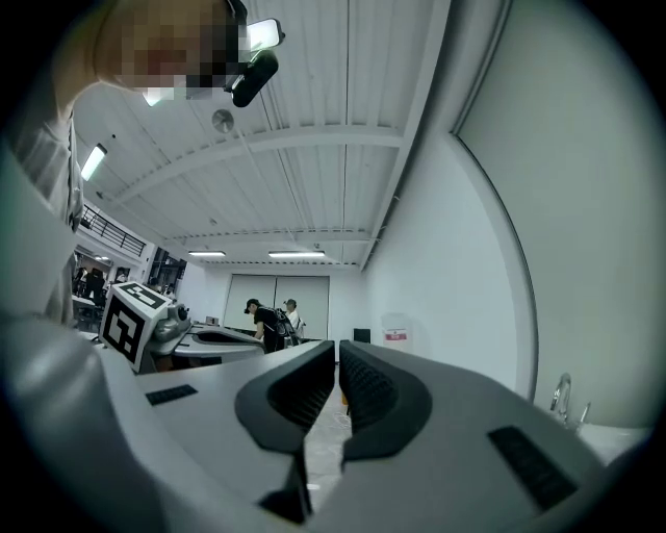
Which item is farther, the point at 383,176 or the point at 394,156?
the point at 383,176

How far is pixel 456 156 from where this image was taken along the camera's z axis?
0.775 meters

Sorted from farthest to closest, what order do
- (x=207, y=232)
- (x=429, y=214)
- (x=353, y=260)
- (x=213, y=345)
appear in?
(x=353, y=260) → (x=207, y=232) → (x=429, y=214) → (x=213, y=345)

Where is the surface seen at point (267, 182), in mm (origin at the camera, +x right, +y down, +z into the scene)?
(-912, -1114, 1903)

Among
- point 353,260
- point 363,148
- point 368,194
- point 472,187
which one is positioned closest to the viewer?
point 472,187

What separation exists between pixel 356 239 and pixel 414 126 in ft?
6.975

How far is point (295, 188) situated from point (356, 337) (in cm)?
346.8

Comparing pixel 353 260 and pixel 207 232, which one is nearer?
pixel 207 232

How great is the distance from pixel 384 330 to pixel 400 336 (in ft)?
0.559

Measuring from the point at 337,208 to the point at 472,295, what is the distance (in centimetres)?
214.8

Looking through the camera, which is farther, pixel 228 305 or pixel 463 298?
pixel 228 305

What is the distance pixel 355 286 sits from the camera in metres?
4.752

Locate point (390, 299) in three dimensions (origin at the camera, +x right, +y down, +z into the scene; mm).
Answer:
(835, 522, 2251)

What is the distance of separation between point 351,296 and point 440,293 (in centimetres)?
371.9

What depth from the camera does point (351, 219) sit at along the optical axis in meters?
2.672

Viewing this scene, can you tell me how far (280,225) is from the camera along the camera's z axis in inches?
113.49

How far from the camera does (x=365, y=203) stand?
2286mm

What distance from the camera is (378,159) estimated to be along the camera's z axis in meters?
1.566

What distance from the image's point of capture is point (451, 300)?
915 millimetres

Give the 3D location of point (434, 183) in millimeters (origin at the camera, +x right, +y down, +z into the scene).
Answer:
(821, -668, 1088)

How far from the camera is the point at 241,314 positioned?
4.617 metres

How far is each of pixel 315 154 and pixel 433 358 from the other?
228.0cm

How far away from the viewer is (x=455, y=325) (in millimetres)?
835
